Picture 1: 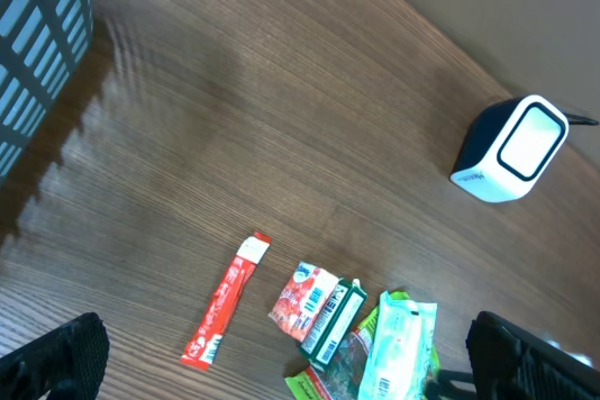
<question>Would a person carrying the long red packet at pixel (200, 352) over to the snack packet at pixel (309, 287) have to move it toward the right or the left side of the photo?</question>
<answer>right</answer>
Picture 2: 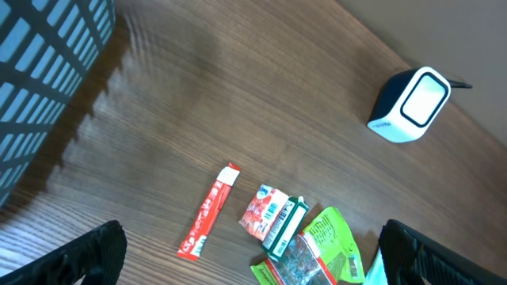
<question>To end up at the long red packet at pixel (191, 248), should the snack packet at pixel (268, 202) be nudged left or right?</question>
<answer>left</answer>
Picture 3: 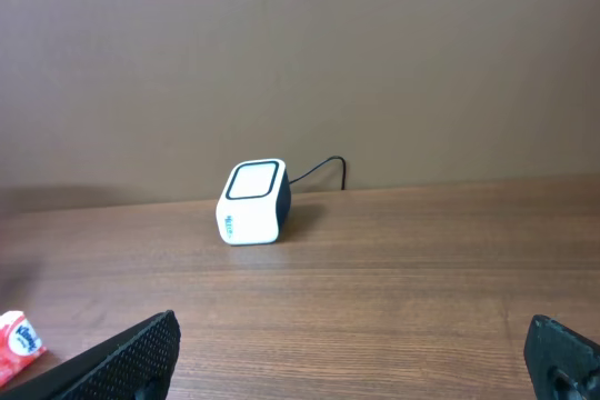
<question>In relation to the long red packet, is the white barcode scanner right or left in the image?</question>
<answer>right</answer>
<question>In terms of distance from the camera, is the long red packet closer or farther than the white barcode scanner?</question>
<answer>closer</answer>
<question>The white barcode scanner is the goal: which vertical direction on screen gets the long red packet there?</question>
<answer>up</answer>
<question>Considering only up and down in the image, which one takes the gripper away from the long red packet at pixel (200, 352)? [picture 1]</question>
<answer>up</answer>
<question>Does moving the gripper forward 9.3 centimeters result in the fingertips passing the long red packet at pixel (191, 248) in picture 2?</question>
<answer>no</answer>
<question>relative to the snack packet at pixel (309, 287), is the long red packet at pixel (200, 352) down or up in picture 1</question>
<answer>down</answer>
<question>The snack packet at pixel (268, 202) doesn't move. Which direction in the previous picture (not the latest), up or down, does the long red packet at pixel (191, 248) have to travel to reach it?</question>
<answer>up</answer>
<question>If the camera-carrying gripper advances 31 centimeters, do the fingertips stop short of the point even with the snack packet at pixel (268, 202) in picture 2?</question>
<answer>no</answer>
